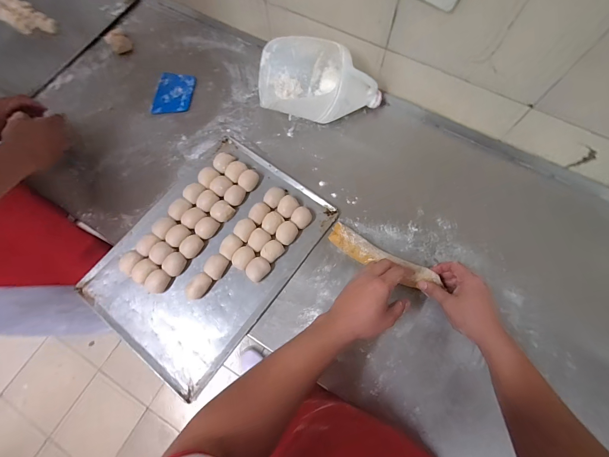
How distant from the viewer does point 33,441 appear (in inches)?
49.73

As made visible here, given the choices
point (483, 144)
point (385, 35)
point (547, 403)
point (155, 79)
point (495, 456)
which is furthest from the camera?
point (155, 79)

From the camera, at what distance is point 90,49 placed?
0.835 metres

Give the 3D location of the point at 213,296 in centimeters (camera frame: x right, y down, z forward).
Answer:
(-17.9, 13.4, 58.5)

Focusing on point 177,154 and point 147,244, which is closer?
point 147,244

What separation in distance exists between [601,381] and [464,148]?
505 mm

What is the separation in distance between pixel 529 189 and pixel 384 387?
535 mm

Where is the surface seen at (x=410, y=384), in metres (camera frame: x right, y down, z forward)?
(0.187, 0.274, 0.522)

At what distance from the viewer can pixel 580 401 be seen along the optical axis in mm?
503

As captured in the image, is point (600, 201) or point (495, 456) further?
point (600, 201)

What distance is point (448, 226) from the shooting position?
611mm

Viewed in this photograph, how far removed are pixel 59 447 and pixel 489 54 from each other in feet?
6.505

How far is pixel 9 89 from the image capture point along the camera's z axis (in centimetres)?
76.4

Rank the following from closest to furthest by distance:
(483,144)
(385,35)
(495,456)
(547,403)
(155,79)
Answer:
(547,403)
(495,456)
(385,35)
(483,144)
(155,79)

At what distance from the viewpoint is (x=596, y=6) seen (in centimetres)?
40.1

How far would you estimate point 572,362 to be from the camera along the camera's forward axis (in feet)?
1.723

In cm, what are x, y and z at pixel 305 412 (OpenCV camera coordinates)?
(0.1, 28.8, 46.6)

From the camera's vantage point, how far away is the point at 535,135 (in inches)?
23.73

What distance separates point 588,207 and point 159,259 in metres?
0.926

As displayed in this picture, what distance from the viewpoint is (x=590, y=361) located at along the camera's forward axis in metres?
0.525

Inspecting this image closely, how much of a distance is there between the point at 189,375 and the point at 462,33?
0.779m

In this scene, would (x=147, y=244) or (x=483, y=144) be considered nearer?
(x=147, y=244)

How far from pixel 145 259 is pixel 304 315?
0.336 m
